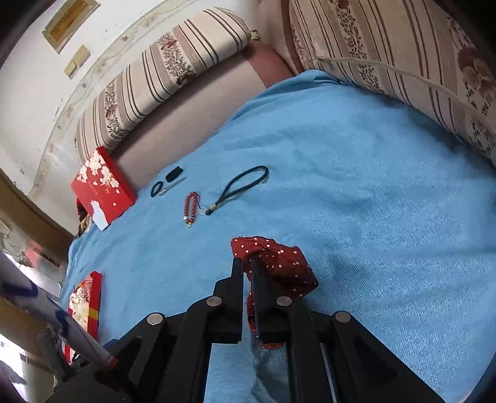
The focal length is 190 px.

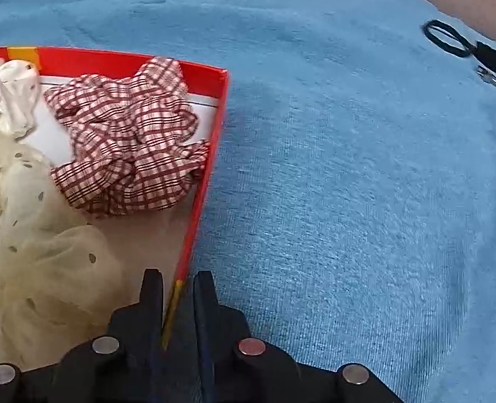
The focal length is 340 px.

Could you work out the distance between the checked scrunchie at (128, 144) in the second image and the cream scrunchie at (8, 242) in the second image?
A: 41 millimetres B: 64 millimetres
B
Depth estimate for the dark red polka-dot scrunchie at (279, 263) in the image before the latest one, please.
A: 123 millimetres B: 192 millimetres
A
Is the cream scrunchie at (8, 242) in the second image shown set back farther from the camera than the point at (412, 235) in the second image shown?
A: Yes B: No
B
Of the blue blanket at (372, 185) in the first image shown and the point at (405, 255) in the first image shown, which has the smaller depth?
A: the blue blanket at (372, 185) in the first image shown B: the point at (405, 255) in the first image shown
B
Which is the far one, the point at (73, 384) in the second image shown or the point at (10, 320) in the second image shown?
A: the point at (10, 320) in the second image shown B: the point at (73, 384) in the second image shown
A
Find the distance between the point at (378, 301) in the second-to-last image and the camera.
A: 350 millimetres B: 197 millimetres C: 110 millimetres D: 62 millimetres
C
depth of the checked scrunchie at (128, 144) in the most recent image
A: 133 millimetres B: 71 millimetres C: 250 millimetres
A
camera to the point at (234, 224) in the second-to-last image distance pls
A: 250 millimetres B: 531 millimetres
A
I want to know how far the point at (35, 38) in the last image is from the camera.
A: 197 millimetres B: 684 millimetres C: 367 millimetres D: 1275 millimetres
A
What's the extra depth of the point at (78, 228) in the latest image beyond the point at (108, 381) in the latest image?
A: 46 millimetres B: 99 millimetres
A
